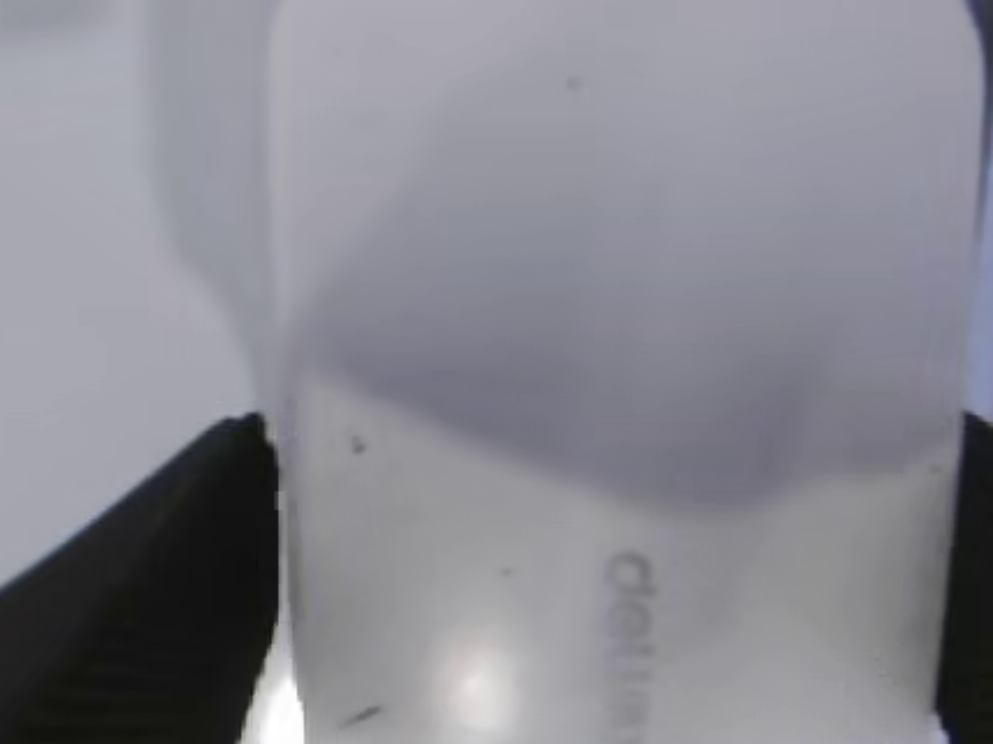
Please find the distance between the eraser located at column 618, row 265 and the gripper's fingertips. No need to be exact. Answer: The eraser located at column 618, row 265 is 0.03 m away.
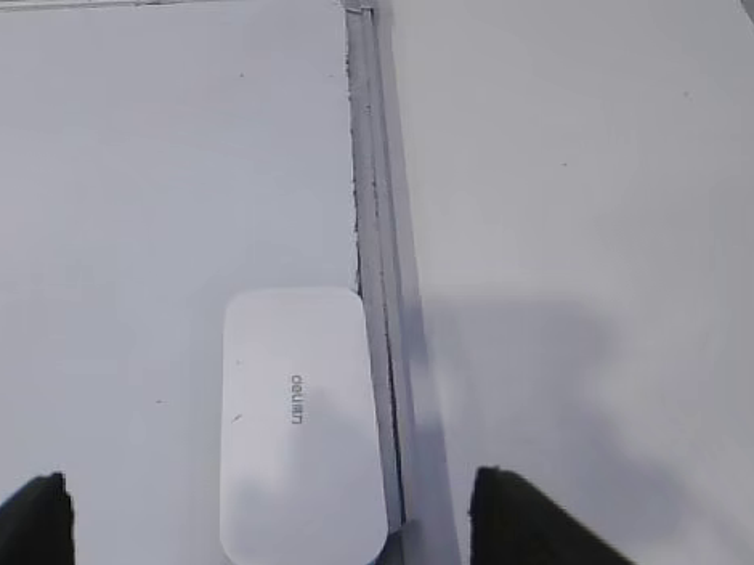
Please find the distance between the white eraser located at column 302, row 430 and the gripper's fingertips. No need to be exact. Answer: The white eraser located at column 302, row 430 is 0.19 m away.
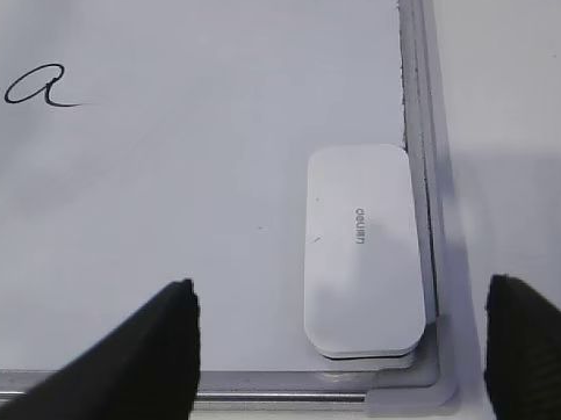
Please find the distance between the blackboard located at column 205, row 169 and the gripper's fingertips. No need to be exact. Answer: The blackboard located at column 205, row 169 is 0.28 m away.
